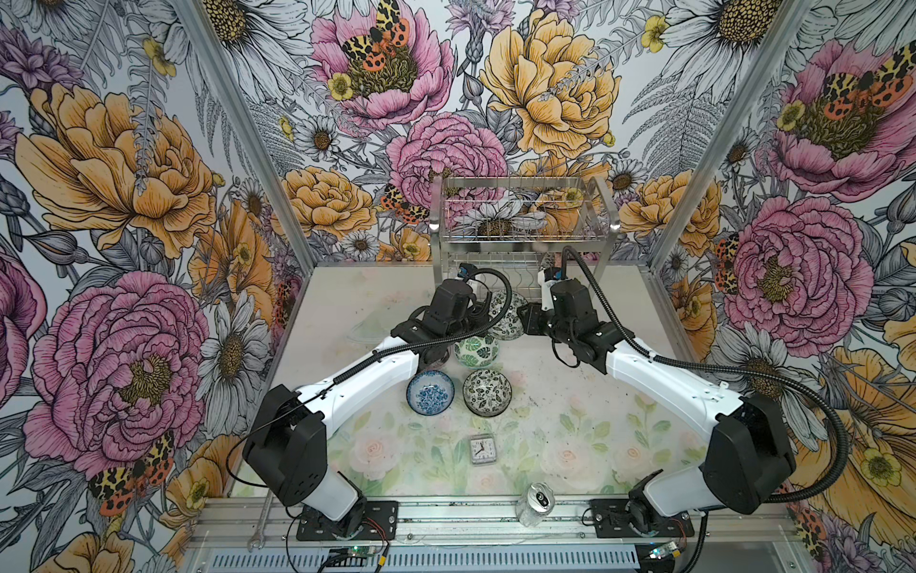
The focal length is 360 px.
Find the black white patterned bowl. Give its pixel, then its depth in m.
(486, 392), 0.904 m
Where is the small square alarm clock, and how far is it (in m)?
(482, 446), 0.831 m
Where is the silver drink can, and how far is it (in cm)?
(540, 498), 65.7 cm
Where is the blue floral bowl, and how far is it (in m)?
(428, 392), 0.923 m
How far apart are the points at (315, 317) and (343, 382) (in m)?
0.673
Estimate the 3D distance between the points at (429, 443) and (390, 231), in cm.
65.5
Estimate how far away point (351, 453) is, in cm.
84.3
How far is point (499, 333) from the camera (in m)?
0.844
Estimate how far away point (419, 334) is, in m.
0.616
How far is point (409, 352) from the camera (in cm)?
56.2
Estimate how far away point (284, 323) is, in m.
1.107
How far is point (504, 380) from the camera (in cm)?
88.8
